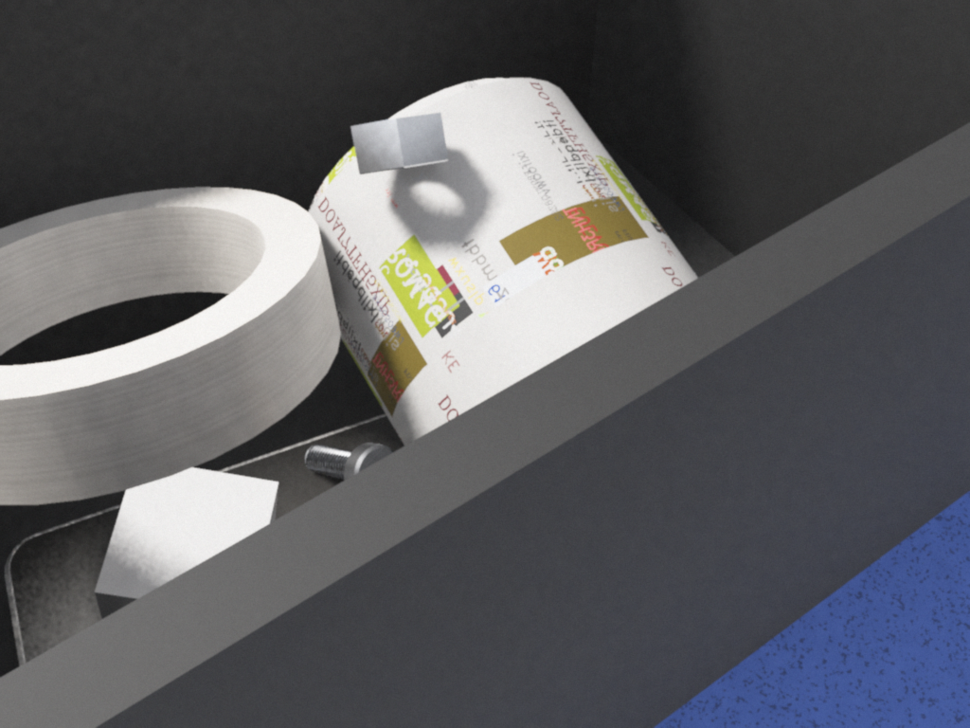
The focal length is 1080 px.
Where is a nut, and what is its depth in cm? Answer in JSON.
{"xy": [400, 143], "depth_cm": 22.2}
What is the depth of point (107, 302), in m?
0.280
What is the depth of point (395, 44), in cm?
32.6
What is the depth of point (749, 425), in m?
0.161
